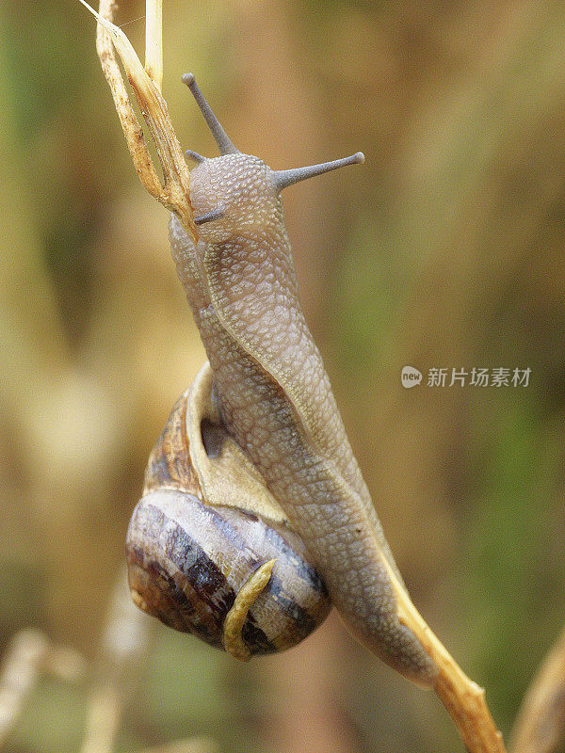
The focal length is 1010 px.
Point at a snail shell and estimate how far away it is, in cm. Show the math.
Pixel: (217, 539)
Edge pixels: (171, 412), (265, 652)
Size in the image = sqrt((265 - 171)**2 + (652 - 412)**2) = 258 px
Physical size ~ 2.7 cm
Depth = focal length * physical size / size in the image = 1010 * 2.7 / 258 = 10.6 cm
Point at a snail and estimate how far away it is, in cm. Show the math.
Pixel: (259, 446)
Edge pixels: (188, 74), (287, 644)
Size in the image = sqrt((287 - 188)**2 + (644 - 74)**2) = 579 px
Physical size ~ 6.0 cm
Depth = focal length * physical size / size in the image = 1010 * 6.0 / 579 = 10.5 cm
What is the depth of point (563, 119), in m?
0.136
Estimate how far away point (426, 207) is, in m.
0.150
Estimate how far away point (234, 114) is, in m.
0.148
